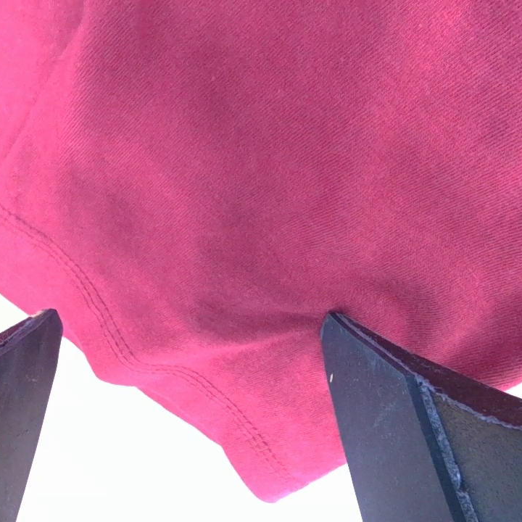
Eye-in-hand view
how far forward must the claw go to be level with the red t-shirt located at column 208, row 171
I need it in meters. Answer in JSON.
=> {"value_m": 0.030}
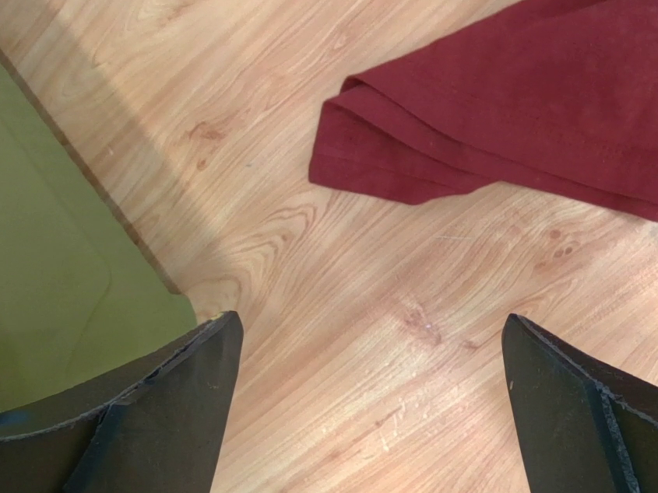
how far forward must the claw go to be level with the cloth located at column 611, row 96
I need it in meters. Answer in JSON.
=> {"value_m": 0.148}
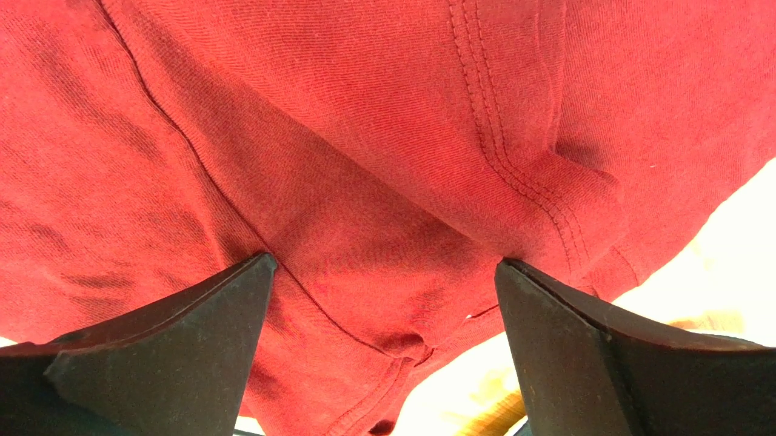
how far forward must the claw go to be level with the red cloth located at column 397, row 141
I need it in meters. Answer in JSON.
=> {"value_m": 0.016}
